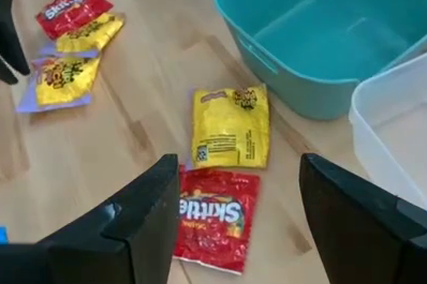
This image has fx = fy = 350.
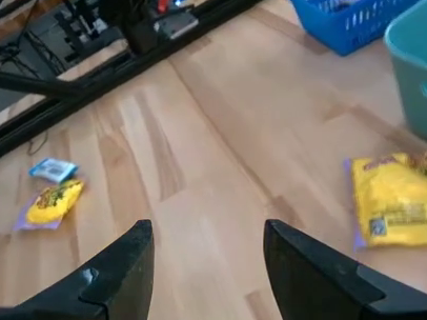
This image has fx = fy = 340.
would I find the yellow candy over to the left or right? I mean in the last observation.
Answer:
Left.
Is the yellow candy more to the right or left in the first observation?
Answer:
Left.
